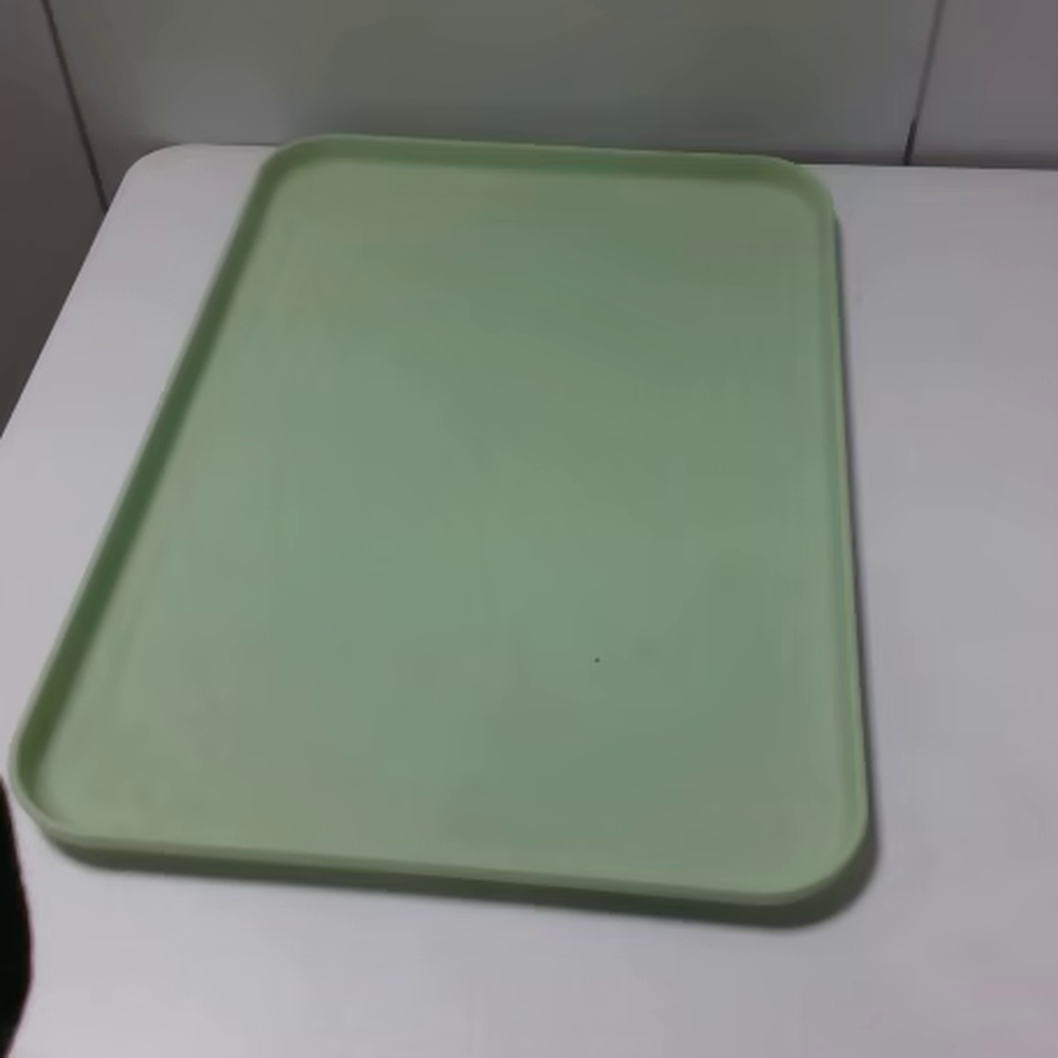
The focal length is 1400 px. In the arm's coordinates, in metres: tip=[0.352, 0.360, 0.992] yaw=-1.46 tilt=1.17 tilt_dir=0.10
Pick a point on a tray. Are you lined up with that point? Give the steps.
Tray: at (491, 505)
Where the gripper would land if lowered vertically: below the image
Gap right in the image ≈ -0.015 m
Gap up in the image ≈ 0.303 m
Image right, in the arm's axes = (cos(yaw), sin(yaw)) = (cos(-1.46), sin(-1.46)) = (0.111, -0.994)
Image up, in the arm's axes = (-sin(yaw), cos(yaw)) = (0.994, 0.111)
Move = gap right * image right + gap up * image up = -0.015 * (0.111, -0.994) + 0.303 * (0.994, 0.111) = (0.300, 0.049) m
Goal = tip + move = (0.352, 0.360) + (0.300, 0.049) = (0.652, 0.409) m
Length of the move = sqrt(0.300^2 + 0.049^2) = 0.304 m
Lined up (within 0.02 m)? 0.304 >= 0.02, so no
